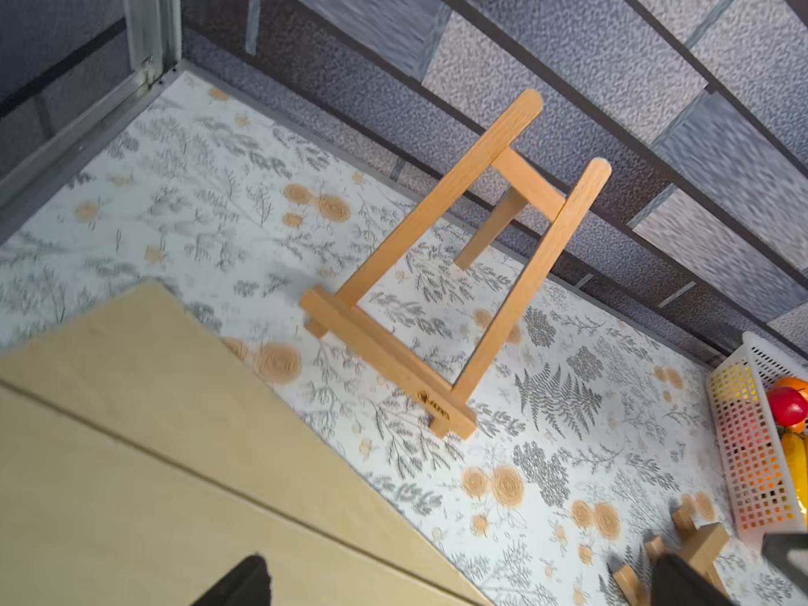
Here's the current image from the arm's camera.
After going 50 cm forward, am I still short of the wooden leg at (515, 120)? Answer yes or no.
No.
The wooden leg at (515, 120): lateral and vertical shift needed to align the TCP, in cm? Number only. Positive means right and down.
+4.3, -9.7
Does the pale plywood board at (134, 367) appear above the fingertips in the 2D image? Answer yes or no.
Yes.
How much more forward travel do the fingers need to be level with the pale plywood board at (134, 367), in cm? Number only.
19.3
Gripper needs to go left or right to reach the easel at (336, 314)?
left
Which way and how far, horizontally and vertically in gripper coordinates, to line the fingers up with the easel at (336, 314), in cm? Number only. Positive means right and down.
-10.6, +4.4
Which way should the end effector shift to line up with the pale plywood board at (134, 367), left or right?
left
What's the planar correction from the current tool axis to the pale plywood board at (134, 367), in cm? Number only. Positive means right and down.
-24.1, +5.7
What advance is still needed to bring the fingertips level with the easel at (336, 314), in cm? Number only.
25.9
